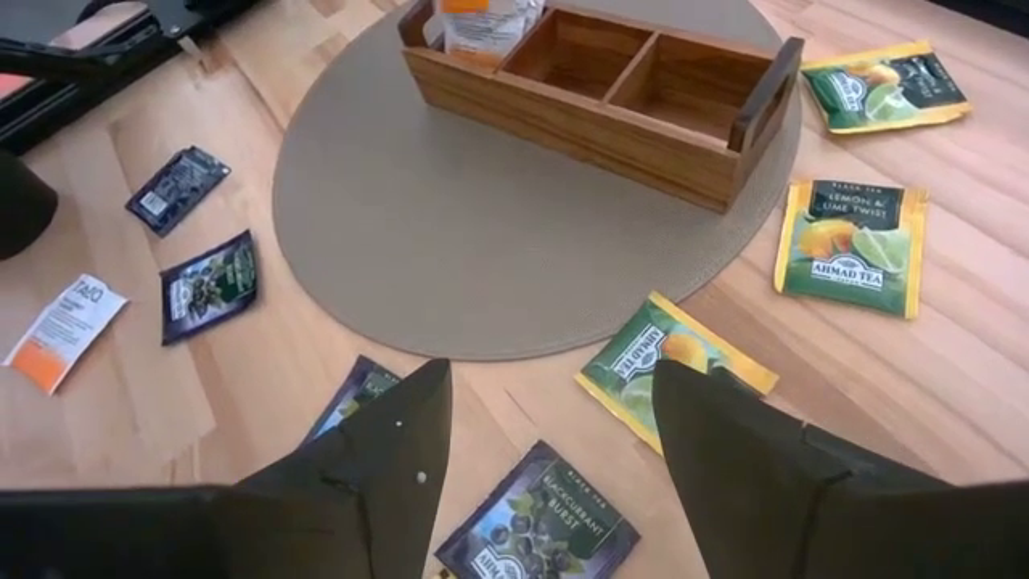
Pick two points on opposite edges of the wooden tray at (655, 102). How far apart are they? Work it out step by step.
True span ≈ 24.5 cm
Edge pixels: (413, 75), (779, 128)
Span in the image = sqrt((779 - 413)^2 + (128 - 75)^2) = 370 px
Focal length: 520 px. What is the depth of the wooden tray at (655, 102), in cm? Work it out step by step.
Distance from the camera = focal length * true span / span in the image = 520 * 24.5 / 370 = 34.4 cm
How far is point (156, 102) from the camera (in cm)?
50.0
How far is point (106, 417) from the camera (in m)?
0.339
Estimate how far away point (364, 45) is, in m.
0.460
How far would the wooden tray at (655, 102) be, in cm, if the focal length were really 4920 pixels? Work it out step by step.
Distance from the camera = focal length * true span / span in the image = 4920 * 24.5 / 370 = 325.8 cm
